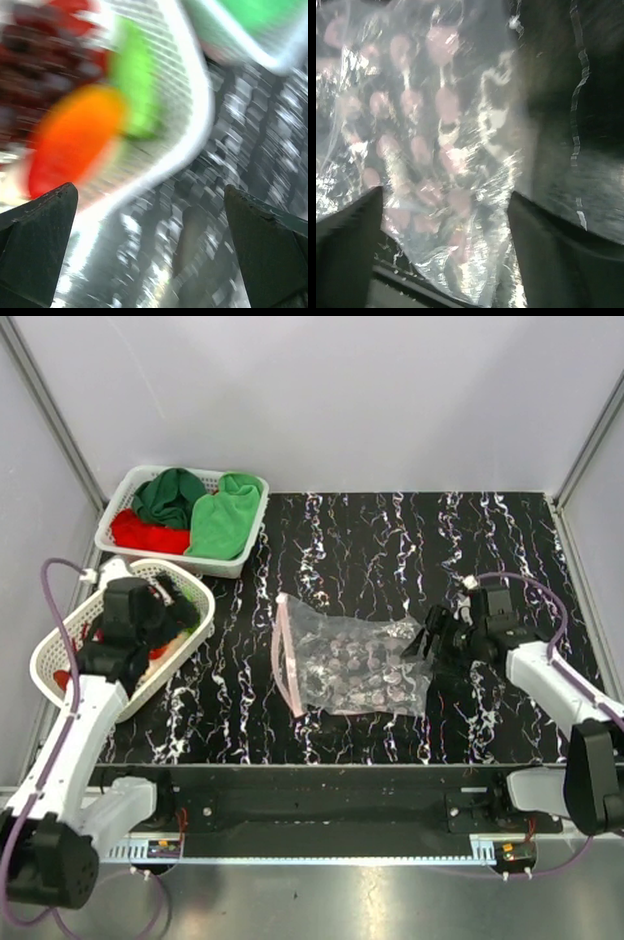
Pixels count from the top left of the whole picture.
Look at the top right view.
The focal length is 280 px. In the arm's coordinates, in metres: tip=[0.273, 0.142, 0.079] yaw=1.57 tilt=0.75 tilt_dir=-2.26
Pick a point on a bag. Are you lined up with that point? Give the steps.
Bag: at (443, 162)
Going straight down, the gripper lands at: (502, 152)
Gap right in the picture ≈ -0.051 m
Gap up in the picture ≈ -0.022 m
Picture right, in the arm's axes = (cos(yaw), sin(yaw)) = (cos(1.57), sin(1.57)) = (0.001, 1.000)
Picture up, in the arm's axes = (-sin(yaw), cos(yaw)) = (-1.000, 0.001)
Move = gap right × picture right + gap up × picture up = -0.051 × (0.001, 1.000) + (-0.022) × (-1.000, 0.001) = (0.022, -0.051) m
Target = tip + move = (0.273, 0.142) + (0.022, -0.051) = (0.295, 0.091) m
Length of the move = √(0.022² + (-0.051)²) = 0.056 m
Lined up (within 0.02 m)? 0.056 ≥ 0.02, so no
